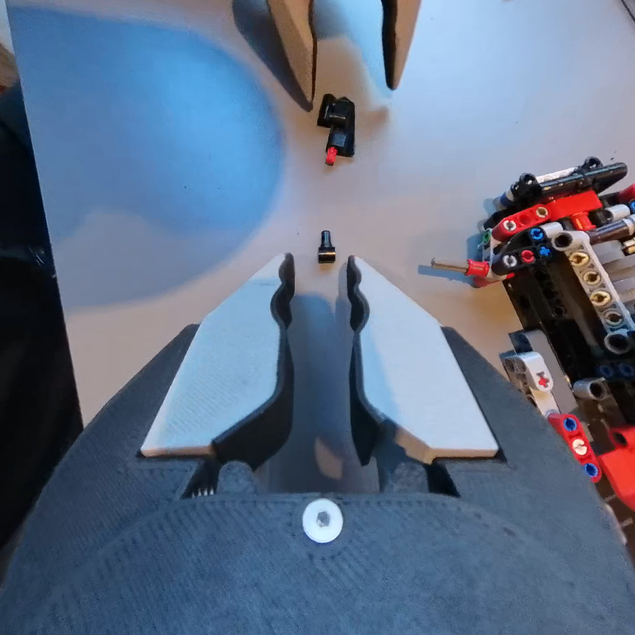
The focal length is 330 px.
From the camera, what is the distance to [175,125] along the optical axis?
0.580 ft

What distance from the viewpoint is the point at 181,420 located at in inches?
2.79

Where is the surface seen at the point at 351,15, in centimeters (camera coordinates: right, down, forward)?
(2.1, -18.9, 19.3)

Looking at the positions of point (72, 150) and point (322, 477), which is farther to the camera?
point (72, 150)

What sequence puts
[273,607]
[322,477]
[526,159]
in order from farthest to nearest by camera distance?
[526,159]
[322,477]
[273,607]

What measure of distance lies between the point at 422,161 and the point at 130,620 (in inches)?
7.64

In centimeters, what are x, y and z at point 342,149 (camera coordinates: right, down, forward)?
(1.3, -9.0, 16.9)

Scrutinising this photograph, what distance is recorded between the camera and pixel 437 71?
18.5 centimetres

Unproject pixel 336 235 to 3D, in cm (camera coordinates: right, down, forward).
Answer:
(1.0, -4.2, 16.5)

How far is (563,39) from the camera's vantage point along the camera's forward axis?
0.189 m

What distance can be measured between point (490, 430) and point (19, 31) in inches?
12.33

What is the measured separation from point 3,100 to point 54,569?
1.518ft

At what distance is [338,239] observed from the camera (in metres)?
0.164

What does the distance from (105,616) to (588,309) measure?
0.167 metres

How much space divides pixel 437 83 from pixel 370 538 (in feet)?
0.731

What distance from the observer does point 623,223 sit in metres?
0.130

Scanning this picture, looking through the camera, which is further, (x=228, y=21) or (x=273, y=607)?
(x=228, y=21)

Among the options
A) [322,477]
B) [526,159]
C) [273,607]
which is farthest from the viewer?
[526,159]

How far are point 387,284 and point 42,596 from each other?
102 millimetres

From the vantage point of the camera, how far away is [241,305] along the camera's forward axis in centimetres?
10.3

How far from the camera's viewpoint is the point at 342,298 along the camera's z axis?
0.520ft

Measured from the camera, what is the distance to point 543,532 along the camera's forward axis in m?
0.055

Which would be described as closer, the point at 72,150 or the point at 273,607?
the point at 273,607
